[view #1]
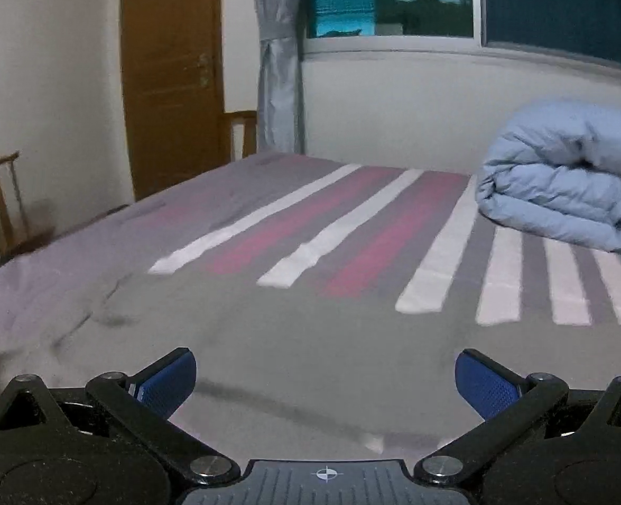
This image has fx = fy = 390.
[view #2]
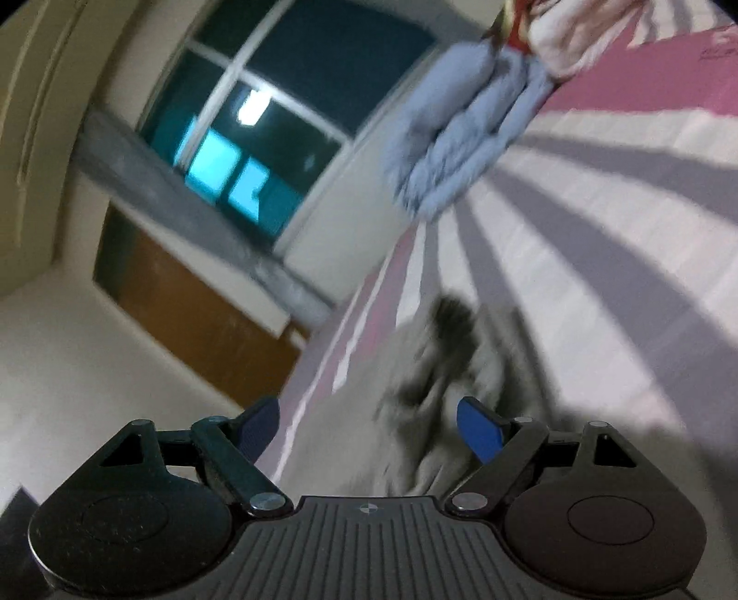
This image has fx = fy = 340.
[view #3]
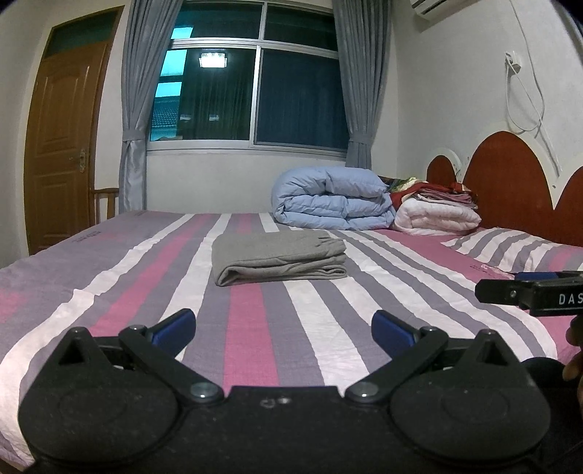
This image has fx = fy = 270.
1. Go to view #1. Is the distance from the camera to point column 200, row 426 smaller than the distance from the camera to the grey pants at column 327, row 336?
Yes
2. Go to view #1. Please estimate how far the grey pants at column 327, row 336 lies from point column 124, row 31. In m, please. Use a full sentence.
The direct distance between the grey pants at column 327, row 336 and point column 124, row 31 works out to 2.36 m.
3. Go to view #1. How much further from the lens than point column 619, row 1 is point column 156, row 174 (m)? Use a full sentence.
The depth of point column 156, row 174 exceeds that of point column 619, row 1 by 1.23 m.
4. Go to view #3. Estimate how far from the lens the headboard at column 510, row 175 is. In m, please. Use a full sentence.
The distance from the camera to the headboard at column 510, row 175 is 0.95 m.
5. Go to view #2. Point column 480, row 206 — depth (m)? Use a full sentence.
The range from the camera to point column 480, row 206 is 0.57 m.
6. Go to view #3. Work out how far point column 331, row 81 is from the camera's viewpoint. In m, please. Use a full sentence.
Relative to the camera, point column 331, row 81 sits at a depth of 1.90 m.
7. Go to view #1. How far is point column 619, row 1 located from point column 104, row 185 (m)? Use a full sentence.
Measured point to point, point column 619, row 1 and point column 104, row 185 are 2.94 m apart.
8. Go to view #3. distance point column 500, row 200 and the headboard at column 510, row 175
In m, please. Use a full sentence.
The estimated distance from the headboard at column 510, row 175 to point column 500, row 200 is 0.14 m.
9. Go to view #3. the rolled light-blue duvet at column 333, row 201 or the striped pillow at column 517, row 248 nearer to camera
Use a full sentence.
Between the rolled light-blue duvet at column 333, row 201 and the striped pillow at column 517, row 248, the lens is nearest to the striped pillow.
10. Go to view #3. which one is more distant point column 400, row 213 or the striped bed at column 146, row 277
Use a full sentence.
Of point column 400, row 213 and the striped bed at column 146, row 277, the one sitting further away is point column 400, row 213.
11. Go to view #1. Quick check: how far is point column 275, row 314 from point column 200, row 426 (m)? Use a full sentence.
The 3D distance between point column 275, row 314 and point column 200, row 426 comes to 0.19 m.
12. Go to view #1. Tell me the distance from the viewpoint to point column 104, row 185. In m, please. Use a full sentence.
The distance between the lens and point column 104, row 185 is 2.27 m.
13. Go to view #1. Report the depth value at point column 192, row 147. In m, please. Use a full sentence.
The depth of point column 192, row 147 is 2.01 m.
